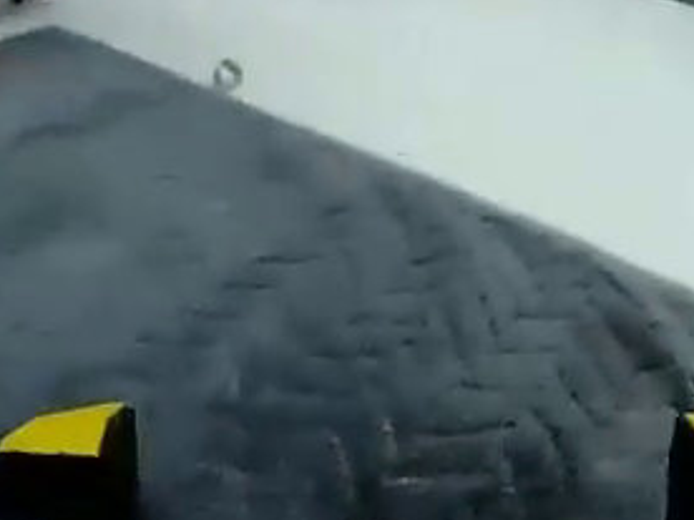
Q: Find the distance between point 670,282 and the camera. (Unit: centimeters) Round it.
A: 20 centimeters.
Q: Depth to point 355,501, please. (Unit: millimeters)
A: 137 millimeters.
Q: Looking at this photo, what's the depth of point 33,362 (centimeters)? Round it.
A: 17 centimeters.
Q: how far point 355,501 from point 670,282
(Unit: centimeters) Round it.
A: 15 centimeters.
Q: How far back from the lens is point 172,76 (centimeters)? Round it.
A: 38 centimeters.
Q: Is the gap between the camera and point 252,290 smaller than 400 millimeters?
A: Yes.
